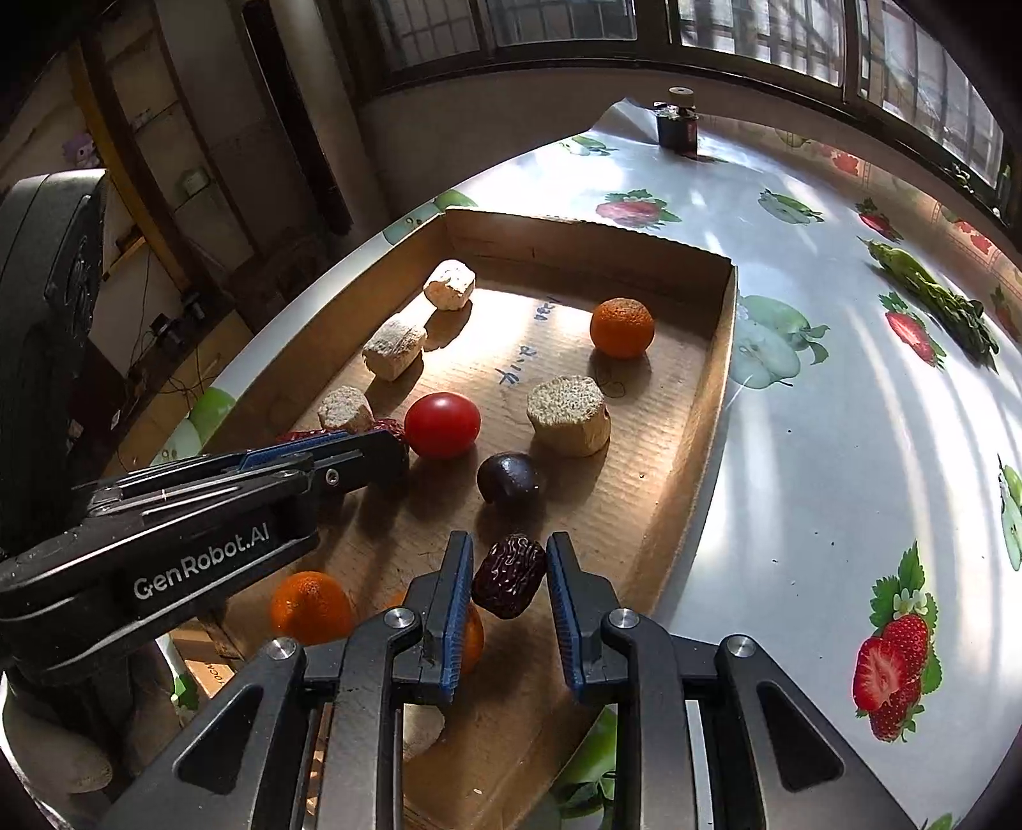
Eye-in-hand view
Q1. To pick up the dark plum, how wide is it across? Roughly is fine.
A1. 2 cm.

Q2. what is distance of the fruit-print tablecloth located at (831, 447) to the camera
Roughly is fine.
A2. 14 cm.

Q3. Range to the darker date? Roughly is fine.
A3. 11 cm.

